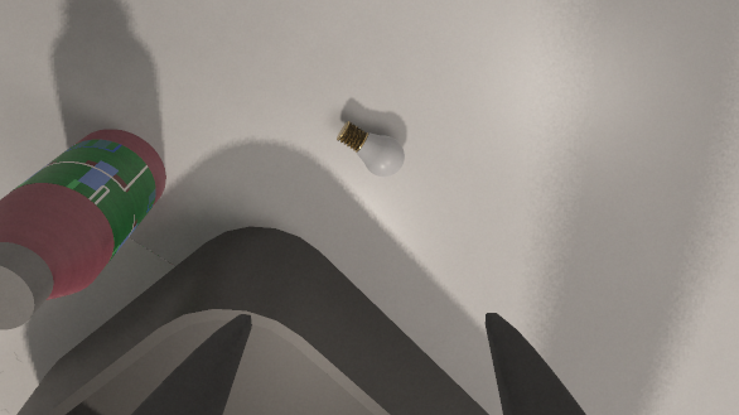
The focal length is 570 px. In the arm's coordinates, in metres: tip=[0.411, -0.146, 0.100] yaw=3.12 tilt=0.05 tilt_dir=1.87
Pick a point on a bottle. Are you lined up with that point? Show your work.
Bottle: pixel (73, 220)
Where the gripper would land: (375, 167)
Gap right in the image ≈ -0.119 m
Gap up in the image ≈ 0.003 m
Image right, in the arm's axes = (cos(yaw), sin(yaw)) = (cos(3.12), sin(3.12)) = (-1.000, 0.022)
Image up, in the arm's axes = (-sin(yaw), cos(yaw)) = (-0.022, -1.000)
Move = gap right * image right + gap up * image up = -0.119 * (-1.000, 0.022) + 0.003 * (-0.022, -1.000) = (0.119, -0.006) m
Target = tip + move = (0.411, -0.146) + (0.119, -0.006) = (0.530, -0.152) m
Length of the move = sqrt(0.119^2 + (-0.006)^2) = 0.119 m
Lined up (within 0.02 m)? 0.119 >= 0.02, so no
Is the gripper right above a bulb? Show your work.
Bulb: pixel (373, 150)
Where the gripper would land: (375, 167)
Gap right in the image ≈ 0.000 m
Gap up in the image ≈ 0.008 m
Image right, in the arm's axes = (cos(yaw), sin(yaw)) = (cos(3.12), sin(3.12)) = (-1.000, 0.022)
Image up, in the arm's axes = (-sin(yaw), cos(yaw)) = (-0.022, -1.000)
Move = gap right * image right + gap up * image up = 0.000 * (-1.000, 0.022) + 0.008 * (-0.022, -1.000) = (0.000, -0.008) m
Target = tip + move = (0.411, -0.146) + (0.000, -0.008) = (0.411, -0.154) m
Length of the move = sqrt(0.000^2 + (-0.008)^2) = 0.008 m
Lined up (within 0.02 m)? 0.008 < 0.02, so yes
